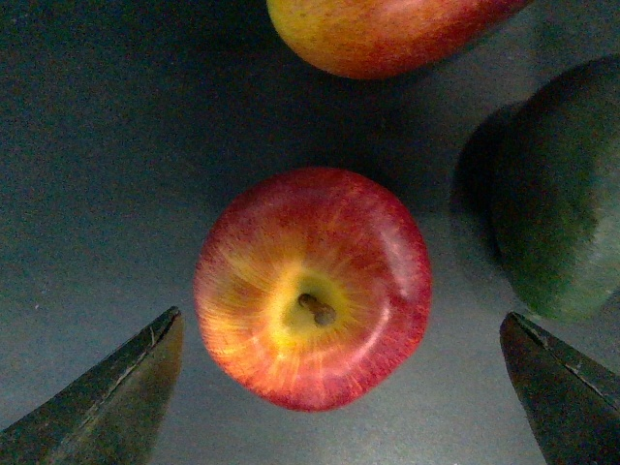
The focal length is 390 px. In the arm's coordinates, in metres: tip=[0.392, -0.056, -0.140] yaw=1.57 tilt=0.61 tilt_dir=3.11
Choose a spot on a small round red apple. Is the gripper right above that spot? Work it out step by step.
Small round red apple: at (312, 287)
Spot straight below the gripper: (338, 320)
Gap right in the image ≈ -0.007 m
Gap up in the image ≈ 0.009 m
Image right, in the arm's axes = (cos(yaw), sin(yaw)) = (cos(1.57), sin(1.57)) = (0.001, 1.000)
Image up, in the arm's axes = (-sin(yaw), cos(yaw)) = (-1.000, 0.001)
Move = gap right · image right + gap up · image up = -0.007 · (0.001, 1.000) + 0.009 · (-1.000, 0.001) = (-0.009, -0.007) m
Target = tip + move = (0.392, -0.056) + (-0.009, -0.007) = (0.383, -0.063) m
Length of the move = √((-0.009)² + (-0.007)²) = 0.011 m
Lined up (within 0.02 m)? 0.011 < 0.02, so yes
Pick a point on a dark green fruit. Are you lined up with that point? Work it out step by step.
Dark green fruit: at (562, 194)
Spot straight below the gripper: (338, 320)
Gap right in the image ≈ 0.074 m
Gap up in the image ≈ 0.040 m
Image right, in the arm's axes = (cos(yaw), sin(yaw)) = (cos(1.57), sin(1.57)) = (0.001, 1.000)
Image up, in the arm's axes = (-sin(yaw), cos(yaw)) = (-1.000, 0.001)
Move = gap right · image right + gap up · image up = 0.074 · (0.001, 1.000) + 0.040 · (-1.000, 0.001) = (-0.040, 0.074) m
Target = tip + move = (0.392, -0.056) + (-0.040, 0.074) = (0.352, 0.018) m
Length of the move = √((-0.040)² + 0.074²) = 0.084 m
Lined up (within 0.02 m)? 0.084 ≥ 0.02, so no
